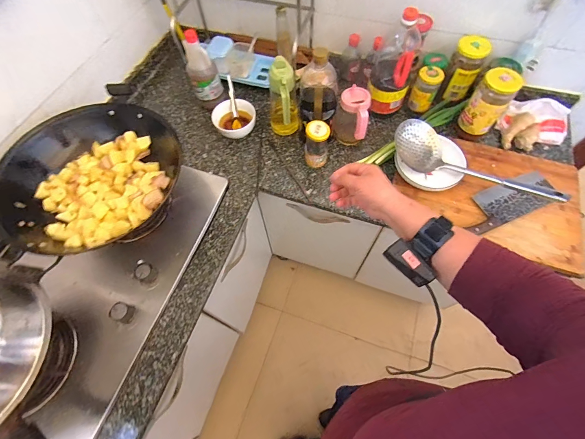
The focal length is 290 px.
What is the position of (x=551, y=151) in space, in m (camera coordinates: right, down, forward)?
(0.733, -0.193, 0.818)

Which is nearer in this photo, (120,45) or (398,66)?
(398,66)

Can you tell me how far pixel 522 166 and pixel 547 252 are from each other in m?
0.24

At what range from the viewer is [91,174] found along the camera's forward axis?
694mm

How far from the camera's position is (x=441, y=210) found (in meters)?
0.71

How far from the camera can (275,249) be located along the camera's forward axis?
4.686 feet

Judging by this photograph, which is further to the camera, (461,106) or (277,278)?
(277,278)

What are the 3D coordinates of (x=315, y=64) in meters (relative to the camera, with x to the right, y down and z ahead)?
(0.051, -0.347, 0.646)

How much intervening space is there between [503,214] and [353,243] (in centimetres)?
67.8

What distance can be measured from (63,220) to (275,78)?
1.912 feet

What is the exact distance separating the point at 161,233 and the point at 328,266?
0.84 m

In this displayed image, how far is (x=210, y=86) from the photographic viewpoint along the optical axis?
82.9 centimetres

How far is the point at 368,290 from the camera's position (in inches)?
52.57

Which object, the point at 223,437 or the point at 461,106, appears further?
the point at 223,437

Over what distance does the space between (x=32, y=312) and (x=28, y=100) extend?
518mm

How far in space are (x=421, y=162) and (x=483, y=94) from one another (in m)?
0.22

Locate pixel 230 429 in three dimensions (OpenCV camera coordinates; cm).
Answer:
(-25.9, 88.1, 121.2)

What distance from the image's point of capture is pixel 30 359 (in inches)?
19.33

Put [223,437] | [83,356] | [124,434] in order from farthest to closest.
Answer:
1. [223,437]
2. [83,356]
3. [124,434]

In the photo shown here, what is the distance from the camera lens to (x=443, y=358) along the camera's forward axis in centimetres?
124.7

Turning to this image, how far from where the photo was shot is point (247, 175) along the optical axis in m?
0.80

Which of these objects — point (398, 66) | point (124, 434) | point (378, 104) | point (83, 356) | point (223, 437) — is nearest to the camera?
point (124, 434)

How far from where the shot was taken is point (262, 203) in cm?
135.7
